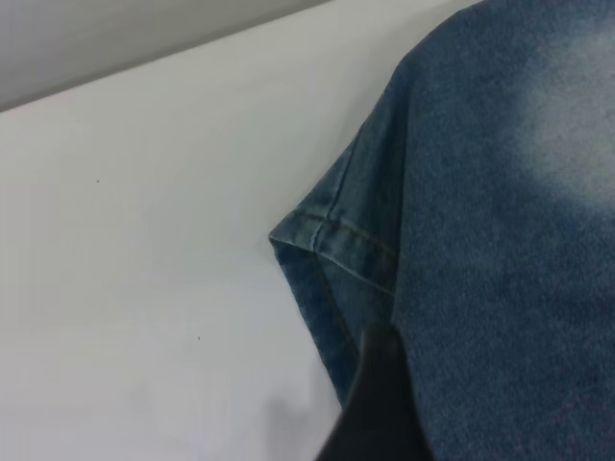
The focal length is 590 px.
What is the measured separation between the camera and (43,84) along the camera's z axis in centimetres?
35.2

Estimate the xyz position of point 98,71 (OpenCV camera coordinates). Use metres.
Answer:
(-0.125, -0.096, 0.345)

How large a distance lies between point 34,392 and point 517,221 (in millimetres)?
236

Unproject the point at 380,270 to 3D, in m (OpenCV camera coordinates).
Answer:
(0.027, 0.014, 0.242)

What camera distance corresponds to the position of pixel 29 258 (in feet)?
0.997

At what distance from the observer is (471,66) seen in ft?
0.820

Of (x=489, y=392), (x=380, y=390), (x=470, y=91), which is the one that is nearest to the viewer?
(x=380, y=390)

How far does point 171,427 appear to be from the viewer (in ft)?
0.903

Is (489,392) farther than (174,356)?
No

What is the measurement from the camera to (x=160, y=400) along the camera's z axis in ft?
0.913

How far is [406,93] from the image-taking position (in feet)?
0.827

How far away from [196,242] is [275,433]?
0.099 metres

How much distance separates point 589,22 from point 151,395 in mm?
254

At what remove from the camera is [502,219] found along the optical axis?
222mm

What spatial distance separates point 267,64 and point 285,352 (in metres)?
0.148

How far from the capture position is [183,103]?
1.014 ft

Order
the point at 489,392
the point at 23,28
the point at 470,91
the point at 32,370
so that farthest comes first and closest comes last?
the point at 23,28, the point at 32,370, the point at 470,91, the point at 489,392

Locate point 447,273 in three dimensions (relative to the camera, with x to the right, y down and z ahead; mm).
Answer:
(48, 13, 213)

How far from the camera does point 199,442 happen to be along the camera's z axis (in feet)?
0.892

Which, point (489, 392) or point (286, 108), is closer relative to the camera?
point (489, 392)

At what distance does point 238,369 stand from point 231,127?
12.2 cm

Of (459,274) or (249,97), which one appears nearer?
(459,274)

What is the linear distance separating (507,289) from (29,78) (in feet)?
0.996
